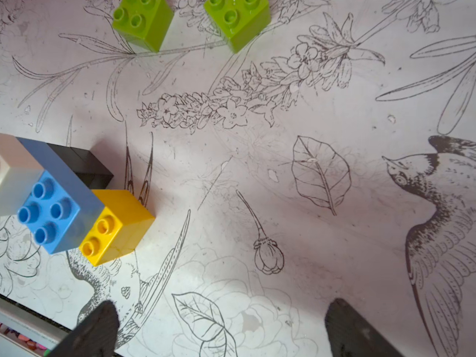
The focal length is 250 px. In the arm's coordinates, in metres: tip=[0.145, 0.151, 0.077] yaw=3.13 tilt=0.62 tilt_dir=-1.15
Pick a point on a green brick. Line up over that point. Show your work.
Green brick: at (236, 5)
Going straight down, the gripper lands at: (254, 266)
Error right in the picture ≈ -0.008 m
Error up in the picture ≈ 0.155 m
Picture right, in the arm's axes = (cos(yaw), sin(yaw)) = (cos(3.13), sin(3.13)) = (-1.000, 0.012)
Picture up, in the arm's axes = (-sin(yaw), cos(yaw)) = (-0.012, -1.000)
Move = error right × picture right + error up × picture up = -0.008 × (-1.000, 0.012) + 0.155 × (-0.012, -1.000) = (0.006, -0.155) m
Goal = tip + move = (0.145, 0.151) + (0.006, -0.155) = (0.151, -0.004) m
Distance to move = √(0.006² + (-0.155)²) = 0.155 m
Lined up before the move (within 0.02 m)? 0.155 ≥ 0.02, so no
